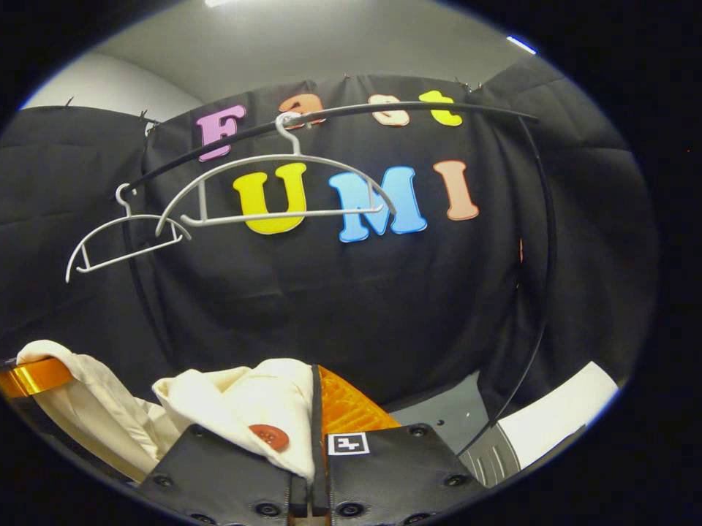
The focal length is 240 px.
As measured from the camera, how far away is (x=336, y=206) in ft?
2.834

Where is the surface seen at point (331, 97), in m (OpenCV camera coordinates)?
(-0.041, -0.847, 0.806)

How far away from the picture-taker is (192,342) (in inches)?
33.41

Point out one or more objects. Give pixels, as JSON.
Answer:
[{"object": "garment", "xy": [248, 405]}]

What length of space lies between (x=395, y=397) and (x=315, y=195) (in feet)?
3.913

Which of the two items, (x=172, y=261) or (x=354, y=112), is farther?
(x=172, y=261)

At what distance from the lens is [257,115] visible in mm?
782

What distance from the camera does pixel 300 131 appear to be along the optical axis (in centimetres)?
81.3

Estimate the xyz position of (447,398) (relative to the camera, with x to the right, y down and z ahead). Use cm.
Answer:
(61.0, 87.7, 107.8)

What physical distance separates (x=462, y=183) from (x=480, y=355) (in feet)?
3.376

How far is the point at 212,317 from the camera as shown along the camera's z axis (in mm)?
852

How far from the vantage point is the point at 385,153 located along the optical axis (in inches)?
33.62

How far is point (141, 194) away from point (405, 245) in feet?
3.987

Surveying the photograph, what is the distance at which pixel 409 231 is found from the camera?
894mm

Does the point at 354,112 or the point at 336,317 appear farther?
the point at 336,317

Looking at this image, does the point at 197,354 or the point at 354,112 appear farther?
the point at 197,354

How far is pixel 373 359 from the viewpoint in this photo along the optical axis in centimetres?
98.5

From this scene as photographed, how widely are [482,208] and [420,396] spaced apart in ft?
3.827
